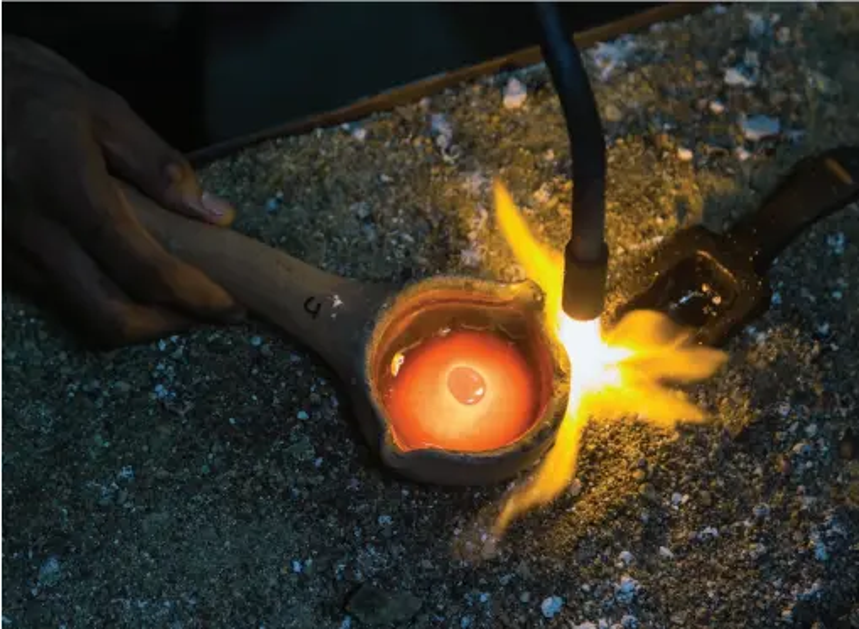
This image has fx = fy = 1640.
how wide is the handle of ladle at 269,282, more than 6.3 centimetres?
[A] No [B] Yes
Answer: [A] No
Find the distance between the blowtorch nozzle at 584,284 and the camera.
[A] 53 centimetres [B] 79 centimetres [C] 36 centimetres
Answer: [A] 53 centimetres
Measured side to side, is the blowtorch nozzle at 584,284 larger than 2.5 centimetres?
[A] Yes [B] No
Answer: [B] No
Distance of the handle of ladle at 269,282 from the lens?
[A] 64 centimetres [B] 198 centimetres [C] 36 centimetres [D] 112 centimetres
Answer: [A] 64 centimetres
